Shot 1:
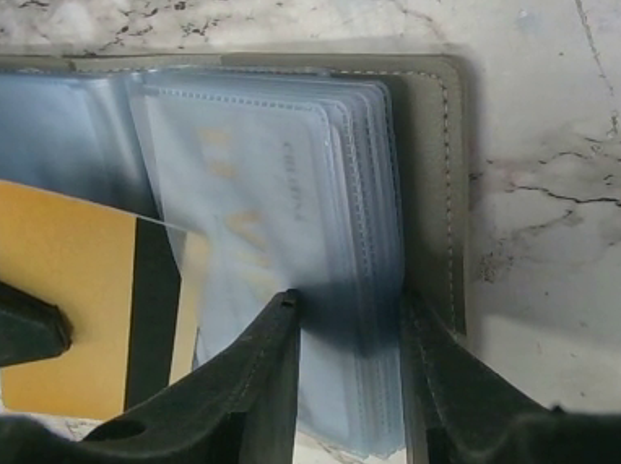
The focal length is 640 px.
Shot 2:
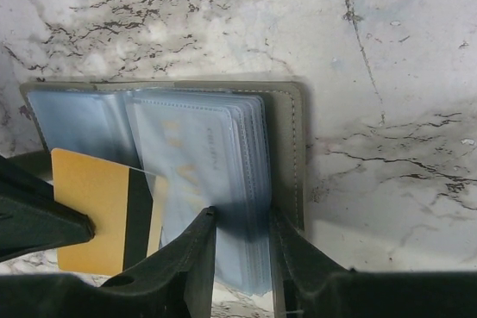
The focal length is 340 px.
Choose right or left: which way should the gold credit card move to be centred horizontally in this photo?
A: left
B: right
B
